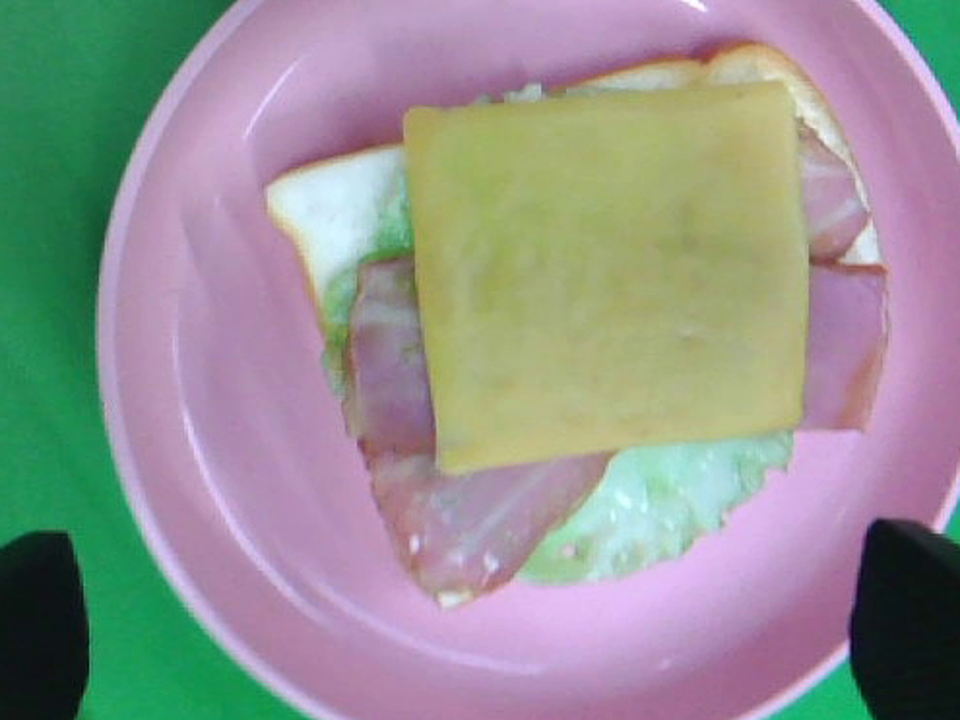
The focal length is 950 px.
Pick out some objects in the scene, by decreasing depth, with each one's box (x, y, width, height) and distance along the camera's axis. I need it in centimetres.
- green lettuce leaf: [520, 433, 273, 151]; 23.2 cm
- pink ham slice: [801, 264, 87, 165]; 22.8 cm
- pink ham slice: [799, 124, 70, 138]; 22.4 cm
- pink ham slice: [367, 452, 242, 155]; 22.2 cm
- yellow cheese slice: [403, 83, 404, 391]; 21.5 cm
- pink ham slice: [345, 258, 89, 196]; 21.4 cm
- green lettuce leaf: [322, 173, 91, 223]; 21.1 cm
- white bread slice: [264, 43, 616, 262]; 20.9 cm

